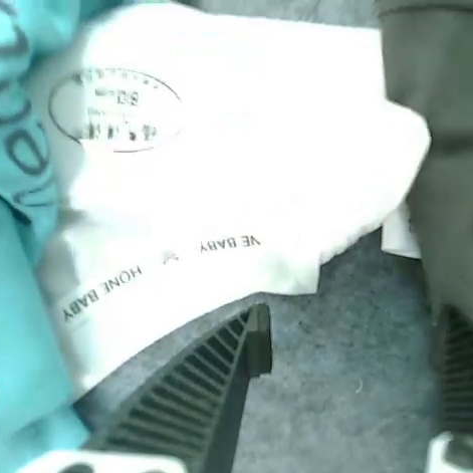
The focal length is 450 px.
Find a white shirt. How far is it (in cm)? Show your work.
Pixel: (228, 151)
Opposite edges: (60, 219), (383, 76)
Size in the image = √((383 - 60)² + (219 - 76)²) = 353 px
Real size ≈ 10.2 cm
Distance = focal length · real size / size in the image = 450 · 10.2 / 353 = 13.0 cm
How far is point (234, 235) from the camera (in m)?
0.130
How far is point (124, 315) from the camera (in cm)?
13.9
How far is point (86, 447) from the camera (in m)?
0.077
